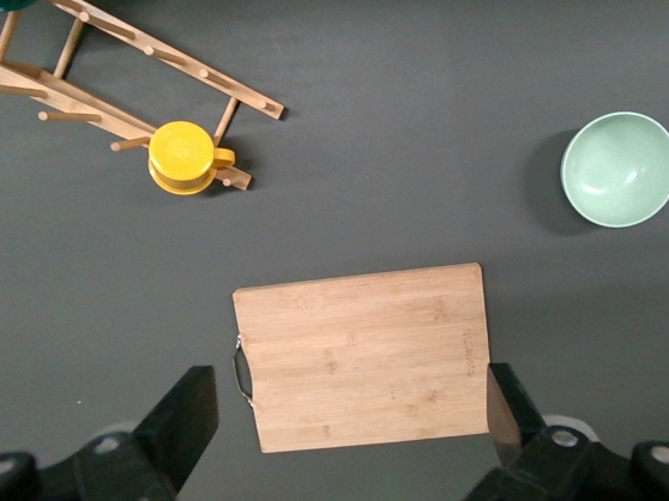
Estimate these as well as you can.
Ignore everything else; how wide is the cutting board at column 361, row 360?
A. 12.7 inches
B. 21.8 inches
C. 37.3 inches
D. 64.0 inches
A
